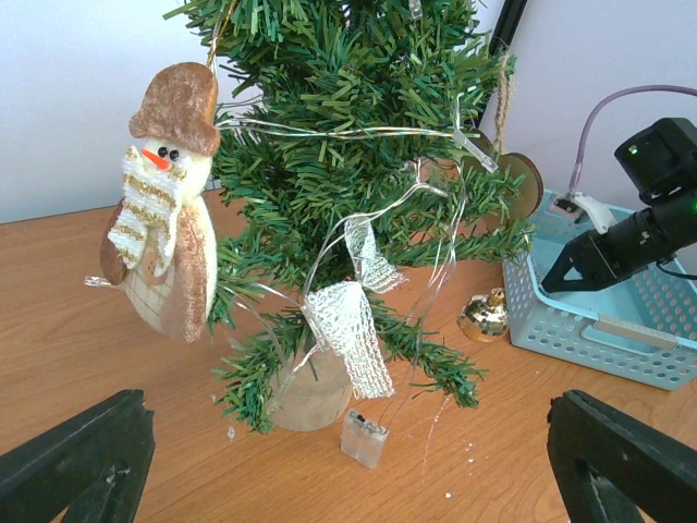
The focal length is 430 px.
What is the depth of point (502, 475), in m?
0.371
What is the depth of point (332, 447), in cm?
36.4
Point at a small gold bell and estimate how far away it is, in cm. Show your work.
Position in the image: (482, 320)
Edges: (460, 326), (506, 310)
Size in pixels = √((506 - 460)² + (326 - 310)²) = 49 px
True size ≈ 3.6 cm
Distance = focal length · true size / size in pixels = 430 · 3.6 / 49 = 31.6 cm
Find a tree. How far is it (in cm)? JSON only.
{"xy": [332, 64], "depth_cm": 16.5}
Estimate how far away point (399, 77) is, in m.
0.202
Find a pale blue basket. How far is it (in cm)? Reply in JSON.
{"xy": [633, 329], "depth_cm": 42.3}
